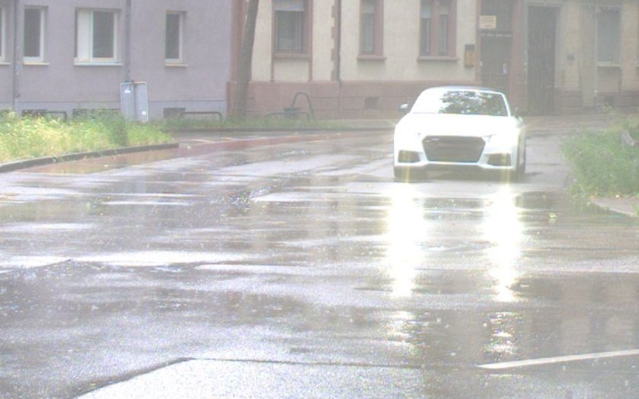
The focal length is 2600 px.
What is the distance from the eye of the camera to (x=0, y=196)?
3045 cm

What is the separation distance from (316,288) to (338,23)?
60.2 meters

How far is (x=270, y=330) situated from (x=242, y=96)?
194ft

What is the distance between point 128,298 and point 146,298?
11.1 inches

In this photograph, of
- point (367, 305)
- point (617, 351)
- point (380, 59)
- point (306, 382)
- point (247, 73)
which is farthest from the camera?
point (380, 59)

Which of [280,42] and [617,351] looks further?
[280,42]

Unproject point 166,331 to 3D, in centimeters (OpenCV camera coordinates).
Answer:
(-80, 68, 1368)

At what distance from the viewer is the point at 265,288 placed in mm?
16221

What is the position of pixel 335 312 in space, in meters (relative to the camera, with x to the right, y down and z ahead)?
(0.09, 0.64, 14.86)

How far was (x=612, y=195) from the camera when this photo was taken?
32058 millimetres

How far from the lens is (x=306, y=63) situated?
74931 millimetres

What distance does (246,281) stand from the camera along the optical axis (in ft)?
54.8

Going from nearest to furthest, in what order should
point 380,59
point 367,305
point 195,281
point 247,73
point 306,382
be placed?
point 306,382 < point 367,305 < point 195,281 < point 247,73 < point 380,59

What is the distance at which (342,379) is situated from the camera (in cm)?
1211

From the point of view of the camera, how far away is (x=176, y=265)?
18.1 m

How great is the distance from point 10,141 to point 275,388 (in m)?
25.7

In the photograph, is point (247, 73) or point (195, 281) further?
point (247, 73)

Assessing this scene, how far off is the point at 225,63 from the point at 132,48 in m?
3.70

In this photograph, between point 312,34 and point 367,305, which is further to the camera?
point 312,34

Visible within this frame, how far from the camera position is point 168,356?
12.6 meters

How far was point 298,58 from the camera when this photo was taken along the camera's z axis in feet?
245

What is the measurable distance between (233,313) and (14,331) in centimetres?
1630

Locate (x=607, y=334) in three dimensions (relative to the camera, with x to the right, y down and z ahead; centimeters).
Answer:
(306, 143, 2762)
